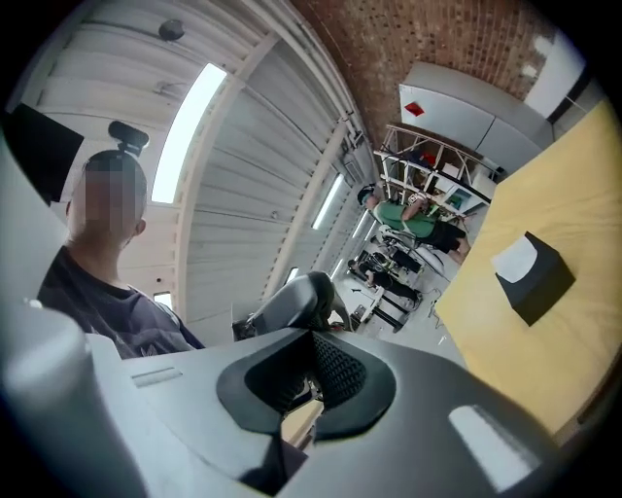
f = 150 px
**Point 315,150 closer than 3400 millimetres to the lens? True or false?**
True.

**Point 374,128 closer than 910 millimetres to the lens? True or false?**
False.

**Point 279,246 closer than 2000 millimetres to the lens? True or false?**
False.

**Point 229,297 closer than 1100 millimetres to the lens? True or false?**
False.

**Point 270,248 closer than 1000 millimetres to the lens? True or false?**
False.

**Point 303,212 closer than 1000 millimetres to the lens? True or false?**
False.

